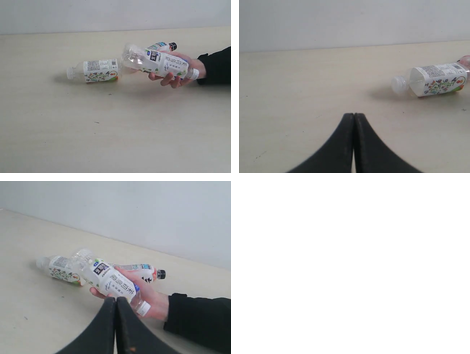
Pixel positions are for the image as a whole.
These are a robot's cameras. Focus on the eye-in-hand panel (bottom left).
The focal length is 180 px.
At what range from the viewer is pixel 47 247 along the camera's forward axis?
0.715m

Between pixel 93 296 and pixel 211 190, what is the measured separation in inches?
18.96

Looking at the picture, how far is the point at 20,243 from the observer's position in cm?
72.5

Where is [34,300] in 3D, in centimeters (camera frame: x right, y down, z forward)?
(-22.5, 11.3, 50.3)

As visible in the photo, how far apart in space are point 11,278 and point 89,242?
0.325 metres

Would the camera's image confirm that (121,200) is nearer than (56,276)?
No

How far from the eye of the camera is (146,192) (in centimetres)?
63.1

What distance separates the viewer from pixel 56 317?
465 mm

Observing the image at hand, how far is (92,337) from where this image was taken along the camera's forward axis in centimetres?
7.1

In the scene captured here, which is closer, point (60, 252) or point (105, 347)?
point (105, 347)

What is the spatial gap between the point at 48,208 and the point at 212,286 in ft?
2.490

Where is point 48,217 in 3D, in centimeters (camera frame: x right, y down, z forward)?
(-32.8, -21.3, 88.0)

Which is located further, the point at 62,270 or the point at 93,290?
the point at 62,270

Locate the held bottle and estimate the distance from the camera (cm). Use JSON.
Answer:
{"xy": [111, 280], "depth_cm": 32.3}

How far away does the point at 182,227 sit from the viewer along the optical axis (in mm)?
651

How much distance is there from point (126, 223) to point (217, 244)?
34.1cm

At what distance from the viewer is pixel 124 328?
7.9 centimetres

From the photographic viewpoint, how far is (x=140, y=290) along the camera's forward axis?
380 mm
